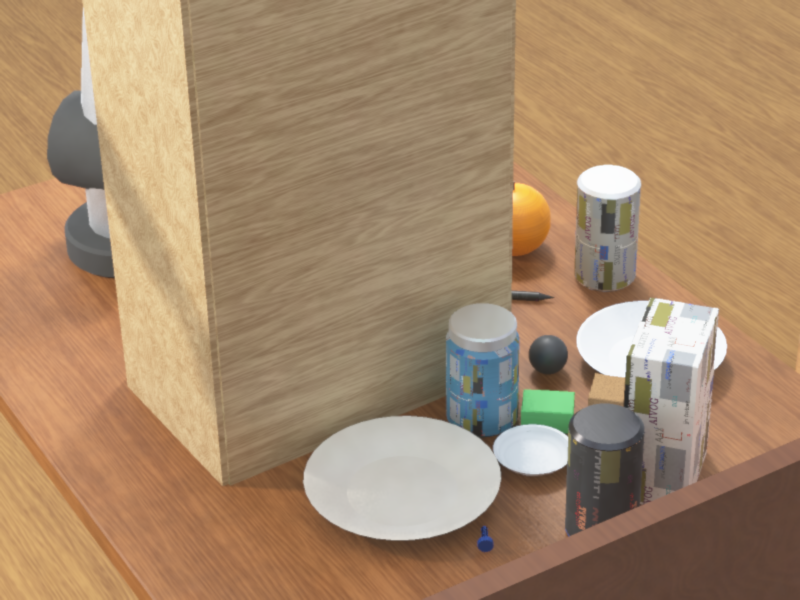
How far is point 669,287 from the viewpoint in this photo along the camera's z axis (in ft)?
6.966

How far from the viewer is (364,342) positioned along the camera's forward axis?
6.136 ft

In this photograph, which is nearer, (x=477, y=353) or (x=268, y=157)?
(x=268, y=157)

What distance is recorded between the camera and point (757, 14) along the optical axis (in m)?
4.511

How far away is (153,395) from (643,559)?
2.288 feet

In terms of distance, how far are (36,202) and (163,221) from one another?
0.573 m

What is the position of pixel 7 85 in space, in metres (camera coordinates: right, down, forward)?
(-0.848, -0.464, 4.288)

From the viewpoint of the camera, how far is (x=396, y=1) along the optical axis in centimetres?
170.3

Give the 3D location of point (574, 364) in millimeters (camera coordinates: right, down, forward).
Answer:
(177, 65, 2009)

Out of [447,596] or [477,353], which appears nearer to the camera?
[447,596]

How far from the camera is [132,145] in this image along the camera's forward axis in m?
1.769

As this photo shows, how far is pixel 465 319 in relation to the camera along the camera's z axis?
1.874m

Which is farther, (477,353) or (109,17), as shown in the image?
(477,353)

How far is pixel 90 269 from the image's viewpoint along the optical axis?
215.9 cm

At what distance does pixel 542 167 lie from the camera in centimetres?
395.0

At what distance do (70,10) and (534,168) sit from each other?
1.285m

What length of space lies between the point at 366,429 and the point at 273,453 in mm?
93

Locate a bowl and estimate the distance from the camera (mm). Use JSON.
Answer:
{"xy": [532, 449], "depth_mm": 1888}

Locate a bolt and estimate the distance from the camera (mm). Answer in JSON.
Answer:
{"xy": [485, 541], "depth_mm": 1765}
